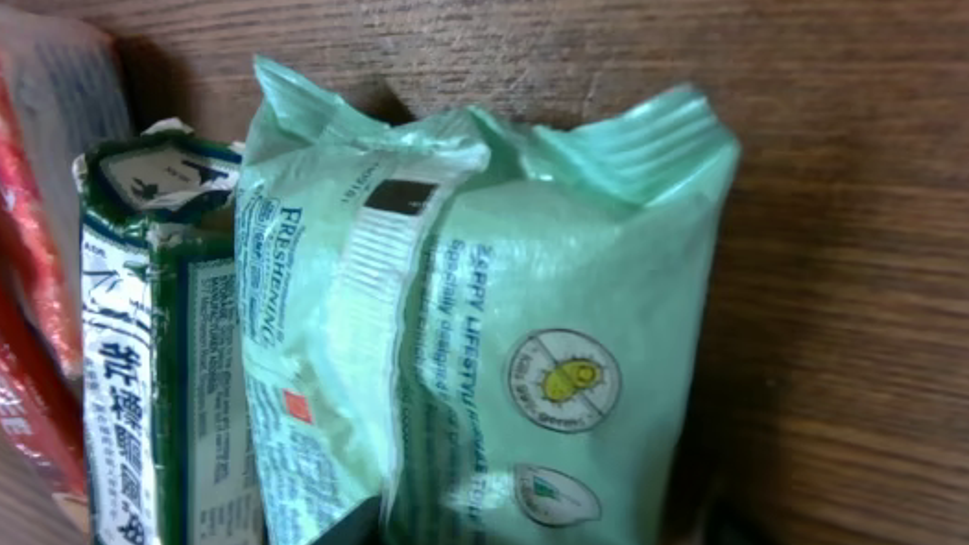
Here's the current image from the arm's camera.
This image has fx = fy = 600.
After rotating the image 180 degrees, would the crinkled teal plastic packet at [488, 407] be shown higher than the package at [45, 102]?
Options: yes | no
yes
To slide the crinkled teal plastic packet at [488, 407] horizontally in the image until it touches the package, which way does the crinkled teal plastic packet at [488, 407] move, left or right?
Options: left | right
left
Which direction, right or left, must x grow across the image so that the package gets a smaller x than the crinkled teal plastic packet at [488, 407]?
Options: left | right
right
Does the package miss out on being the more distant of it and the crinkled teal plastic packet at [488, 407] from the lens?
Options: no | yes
no
